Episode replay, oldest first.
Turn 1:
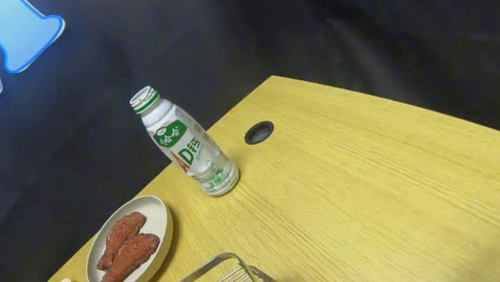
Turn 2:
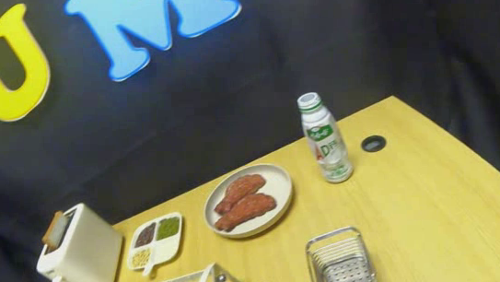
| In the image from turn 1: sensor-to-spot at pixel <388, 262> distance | 0.21 meters |
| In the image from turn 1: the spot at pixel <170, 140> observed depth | 0.36 meters |
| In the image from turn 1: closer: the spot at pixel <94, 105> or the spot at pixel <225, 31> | the spot at pixel <94, 105> |
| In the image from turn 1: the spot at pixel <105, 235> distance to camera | 0.47 meters |
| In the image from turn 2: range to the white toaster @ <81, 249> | 0.52 meters |
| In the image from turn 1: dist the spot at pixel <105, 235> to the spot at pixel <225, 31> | 0.53 meters |
